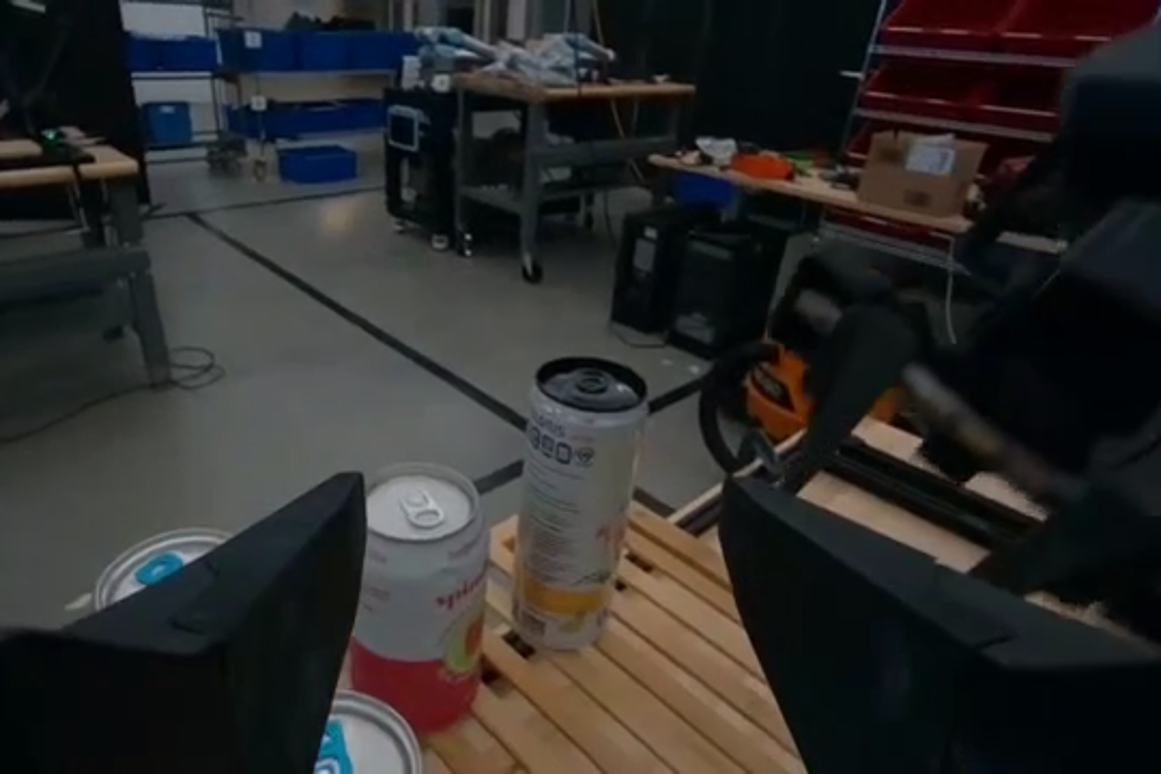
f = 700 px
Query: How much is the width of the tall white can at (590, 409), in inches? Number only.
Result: 2
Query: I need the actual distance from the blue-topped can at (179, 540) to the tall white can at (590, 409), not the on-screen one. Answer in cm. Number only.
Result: 18
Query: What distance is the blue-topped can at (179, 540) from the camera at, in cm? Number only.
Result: 25
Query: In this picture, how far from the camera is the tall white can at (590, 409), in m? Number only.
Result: 0.31
